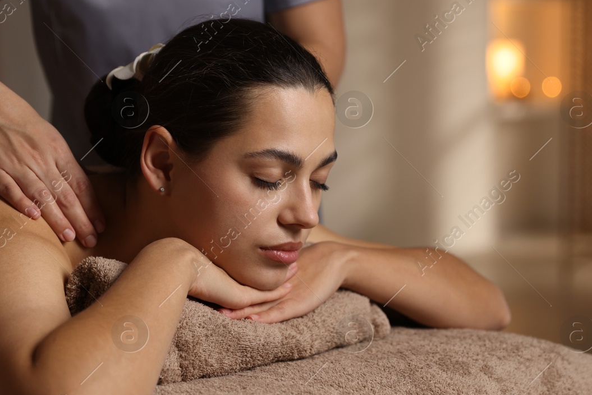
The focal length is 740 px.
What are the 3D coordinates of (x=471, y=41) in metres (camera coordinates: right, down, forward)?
(1.13, -1.01, 4.94)

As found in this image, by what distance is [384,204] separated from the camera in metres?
4.55

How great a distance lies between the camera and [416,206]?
4739mm

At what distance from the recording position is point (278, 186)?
0.91 meters

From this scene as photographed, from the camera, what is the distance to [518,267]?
14.6 ft

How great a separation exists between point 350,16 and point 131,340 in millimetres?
3938

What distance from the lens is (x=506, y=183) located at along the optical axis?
5.81 meters

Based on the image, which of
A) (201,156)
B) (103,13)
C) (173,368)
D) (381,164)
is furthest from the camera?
(381,164)

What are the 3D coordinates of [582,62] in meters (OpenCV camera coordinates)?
(1.99, -0.94, 5.38)

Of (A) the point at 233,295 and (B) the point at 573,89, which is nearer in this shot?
(A) the point at 233,295

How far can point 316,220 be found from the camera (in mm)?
918

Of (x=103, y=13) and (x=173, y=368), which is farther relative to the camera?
(x=103, y=13)

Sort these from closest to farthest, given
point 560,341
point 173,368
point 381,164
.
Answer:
point 173,368
point 560,341
point 381,164

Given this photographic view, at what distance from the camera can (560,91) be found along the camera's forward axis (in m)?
6.16

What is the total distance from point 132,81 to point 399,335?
531 mm

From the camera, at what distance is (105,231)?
1.06 m

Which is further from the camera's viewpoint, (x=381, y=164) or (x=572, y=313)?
(x=381, y=164)

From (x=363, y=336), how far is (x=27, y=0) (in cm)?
186

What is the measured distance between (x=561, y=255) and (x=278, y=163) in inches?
172

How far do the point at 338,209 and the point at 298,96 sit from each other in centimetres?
332

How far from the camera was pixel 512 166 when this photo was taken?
233 inches

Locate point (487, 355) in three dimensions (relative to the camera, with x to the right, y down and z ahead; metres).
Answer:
(0.24, 0.20, 0.94)

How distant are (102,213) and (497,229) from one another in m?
4.70
